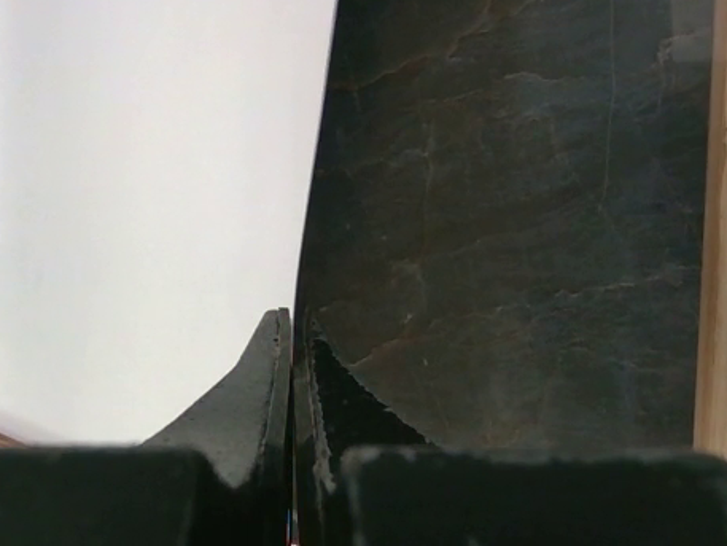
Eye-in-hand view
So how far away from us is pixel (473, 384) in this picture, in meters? about 0.206 m
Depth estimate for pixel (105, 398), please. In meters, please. about 0.302 m
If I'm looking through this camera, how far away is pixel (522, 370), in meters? about 0.197 m
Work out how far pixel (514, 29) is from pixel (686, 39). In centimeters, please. about 4.5 cm
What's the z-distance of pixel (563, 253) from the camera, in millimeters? about 190 mm
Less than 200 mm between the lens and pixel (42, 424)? no
